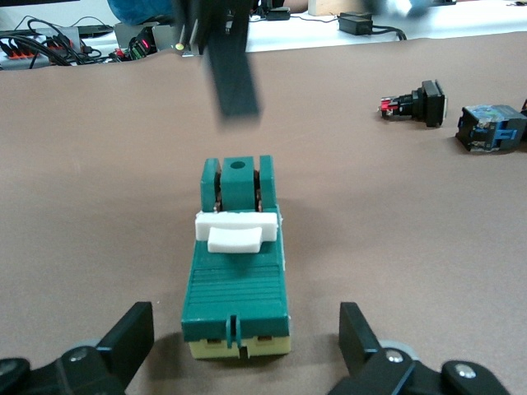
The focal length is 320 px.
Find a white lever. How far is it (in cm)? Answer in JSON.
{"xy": [234, 231], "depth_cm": 15.4}
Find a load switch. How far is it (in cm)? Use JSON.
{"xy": [236, 272], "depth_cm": 14.3}
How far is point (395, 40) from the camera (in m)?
0.716
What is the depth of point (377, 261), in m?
0.183
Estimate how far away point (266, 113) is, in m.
0.377
